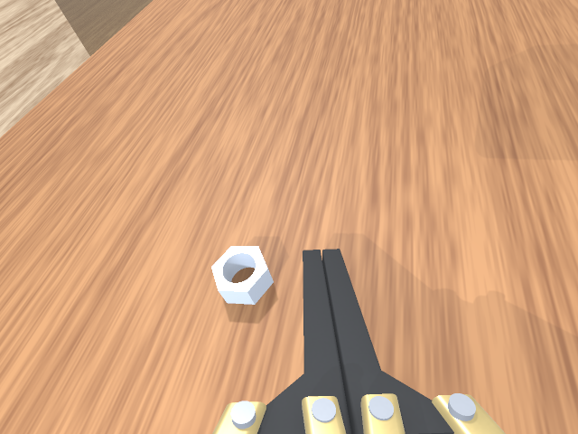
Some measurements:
If you measured straight from the nut located at [234, 265] to the surface at [10, 46] with a ruler, what would you get, in inches? Leave out the unit.
24.5
How far does the camera sit from the nut located at [234, 265], in inches? Leave out the unit.
5.4
what depth is the surface at [507, 60] at
(in inches) Leave out the unit.
7.7
Please determine whether the surface at [570, 429] is closer to the camera than the surface at [270, 24]. Answer yes or no.
yes
What's the depth to the surface at [10, 46], in inches? Leave out the unit.
20.7
